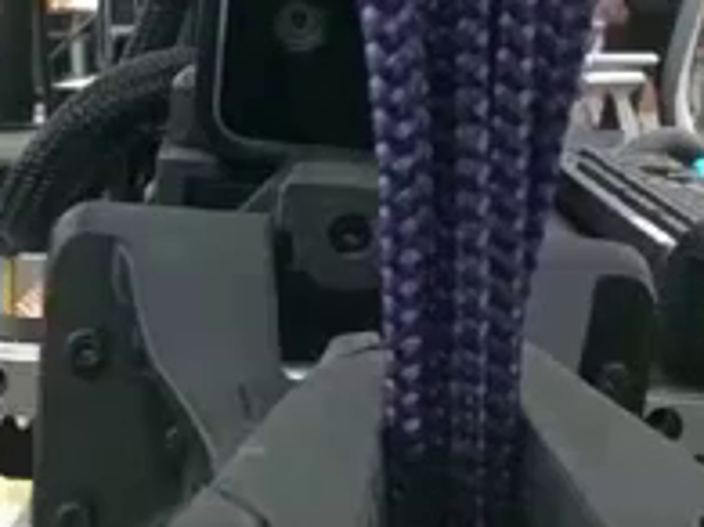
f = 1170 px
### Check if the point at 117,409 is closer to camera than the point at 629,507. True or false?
False

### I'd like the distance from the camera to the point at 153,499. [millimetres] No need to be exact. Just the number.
156

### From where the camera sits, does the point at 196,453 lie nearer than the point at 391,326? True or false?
False

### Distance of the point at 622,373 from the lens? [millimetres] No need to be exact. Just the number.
164

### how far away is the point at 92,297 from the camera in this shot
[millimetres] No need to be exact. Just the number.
154

